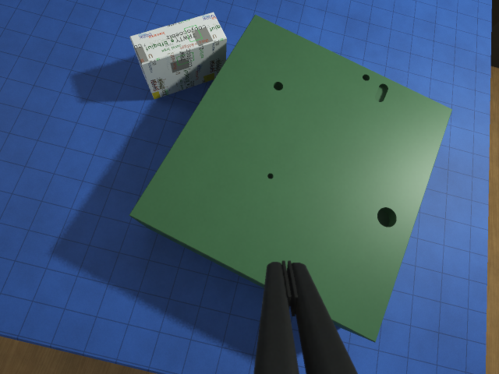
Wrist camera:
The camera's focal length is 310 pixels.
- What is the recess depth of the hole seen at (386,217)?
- 1 cm
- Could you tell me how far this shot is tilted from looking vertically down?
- 17°
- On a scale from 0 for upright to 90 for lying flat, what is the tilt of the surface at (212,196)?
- 90°
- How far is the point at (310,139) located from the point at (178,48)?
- 13 cm
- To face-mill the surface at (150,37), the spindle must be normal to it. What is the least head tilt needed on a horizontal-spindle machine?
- 90°
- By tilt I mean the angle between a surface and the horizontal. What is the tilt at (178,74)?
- 90°
